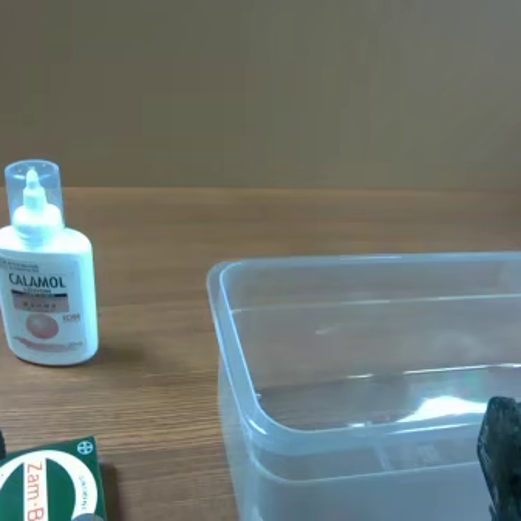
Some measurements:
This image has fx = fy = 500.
Which side of centre would the small Calamol bottle at (40,251) appear on in a copy of this photo wrongly mirrored left-to-right once, right or left?
A: right B: left
A
Suppose the image is mirrored across its horizontal midline. Is the green Zam-Buk box at (47,489) then right or left of centre?
A: left B: right
A
If the gripper's lateral error is its position minus the small Calamol bottle at (40,251)'s, with rightward positive in the camera view, is that error negative or positive?
A: positive B: negative
A
